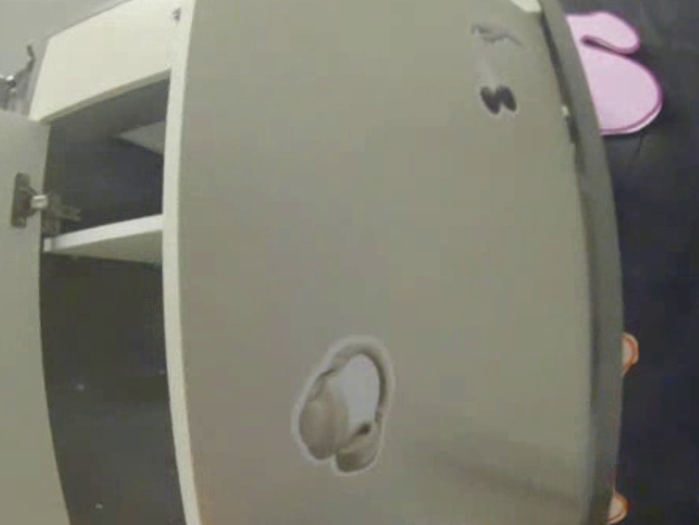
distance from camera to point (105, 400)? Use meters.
It's 0.513 meters away.

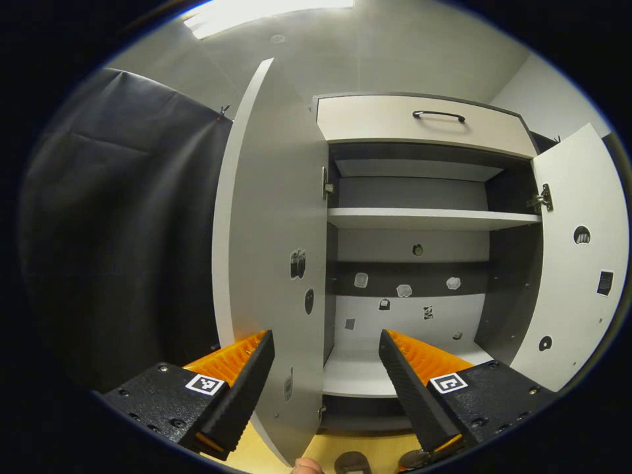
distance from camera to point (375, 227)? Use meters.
It's 0.591 meters away.

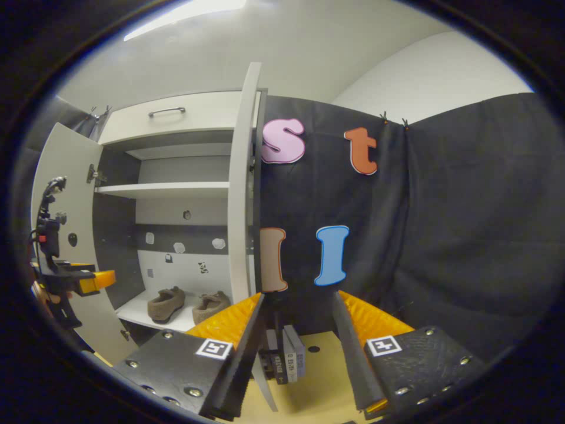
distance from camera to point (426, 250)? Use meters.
It's 0.642 meters away.

